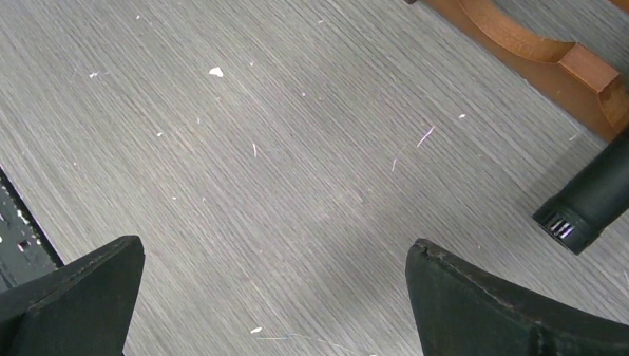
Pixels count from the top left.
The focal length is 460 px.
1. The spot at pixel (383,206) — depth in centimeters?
around 29.8 cm
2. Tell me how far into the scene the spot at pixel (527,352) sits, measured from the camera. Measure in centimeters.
around 7.9 cm
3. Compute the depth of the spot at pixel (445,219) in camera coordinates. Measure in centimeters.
around 28.9 cm
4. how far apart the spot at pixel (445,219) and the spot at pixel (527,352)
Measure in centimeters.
around 21.6 cm
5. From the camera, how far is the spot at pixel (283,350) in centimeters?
around 30.3 cm
